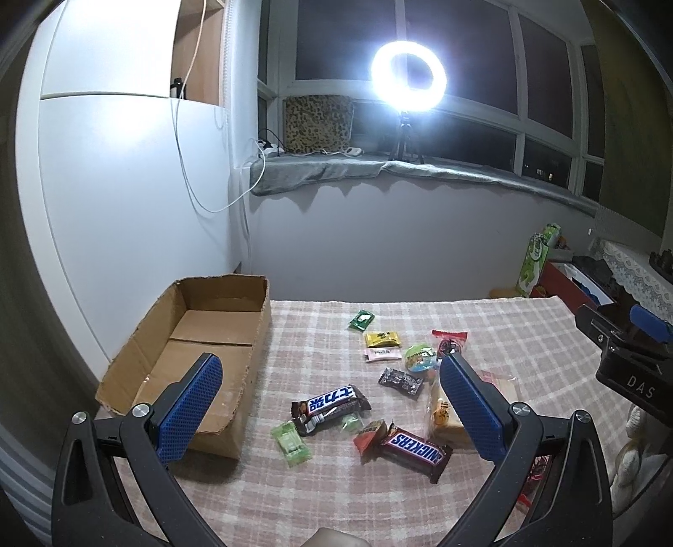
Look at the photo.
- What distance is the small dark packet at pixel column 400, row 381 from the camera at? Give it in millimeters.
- approx. 278 mm
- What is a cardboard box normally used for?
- It is used for storing or carrying things.
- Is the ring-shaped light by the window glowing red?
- No, it's glowing white.
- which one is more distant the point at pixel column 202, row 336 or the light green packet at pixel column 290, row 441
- the point at pixel column 202, row 336
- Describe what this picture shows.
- Wrapped snacks and an open cardboard box sit on a checked cloth in front of a gripper, with a white cabinet and dark windows behind.
